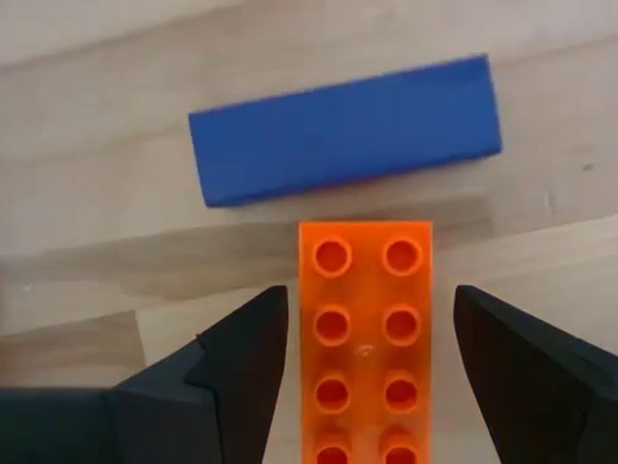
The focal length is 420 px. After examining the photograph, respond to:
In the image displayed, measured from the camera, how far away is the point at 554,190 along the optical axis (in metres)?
0.140

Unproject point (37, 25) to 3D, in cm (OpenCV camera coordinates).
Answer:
(-8.6, -6.6, 13.6)

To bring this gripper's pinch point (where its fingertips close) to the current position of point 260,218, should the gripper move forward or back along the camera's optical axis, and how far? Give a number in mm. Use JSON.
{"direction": "forward", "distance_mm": 29}

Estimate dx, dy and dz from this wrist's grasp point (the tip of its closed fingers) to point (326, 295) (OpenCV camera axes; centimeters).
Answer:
(-1.1, -0.4, -0.5)

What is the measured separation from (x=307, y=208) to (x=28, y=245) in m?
0.090

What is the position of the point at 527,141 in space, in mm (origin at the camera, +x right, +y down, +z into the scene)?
(75, -31, 140)

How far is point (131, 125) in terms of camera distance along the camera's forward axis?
13.7 centimetres

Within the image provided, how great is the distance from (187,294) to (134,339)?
0.023 meters

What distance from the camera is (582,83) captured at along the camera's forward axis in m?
0.140

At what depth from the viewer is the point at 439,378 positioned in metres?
0.137

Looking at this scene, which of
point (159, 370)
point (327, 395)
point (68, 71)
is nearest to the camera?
point (159, 370)

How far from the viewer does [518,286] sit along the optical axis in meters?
0.140

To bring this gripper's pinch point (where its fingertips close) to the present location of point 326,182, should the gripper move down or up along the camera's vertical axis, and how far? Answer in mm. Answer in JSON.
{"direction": "up", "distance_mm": 34}

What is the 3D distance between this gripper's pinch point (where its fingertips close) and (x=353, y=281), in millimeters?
10

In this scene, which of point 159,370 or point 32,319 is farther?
point 32,319

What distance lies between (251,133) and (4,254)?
0.295 ft

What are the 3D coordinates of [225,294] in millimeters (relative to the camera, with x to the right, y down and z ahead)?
(-27, 21, 138)

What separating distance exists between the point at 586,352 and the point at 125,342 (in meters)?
0.129

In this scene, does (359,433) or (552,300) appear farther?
(552,300)

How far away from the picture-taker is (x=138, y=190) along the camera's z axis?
0.450 ft

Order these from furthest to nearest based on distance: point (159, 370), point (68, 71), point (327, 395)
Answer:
1. point (68, 71)
2. point (327, 395)
3. point (159, 370)

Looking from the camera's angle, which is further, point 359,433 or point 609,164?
point 609,164

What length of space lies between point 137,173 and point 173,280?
0.120ft

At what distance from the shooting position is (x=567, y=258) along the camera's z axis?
140 mm

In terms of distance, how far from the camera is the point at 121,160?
0.137 metres

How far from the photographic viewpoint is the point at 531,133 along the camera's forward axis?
0.139m

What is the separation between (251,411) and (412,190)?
0.299 ft
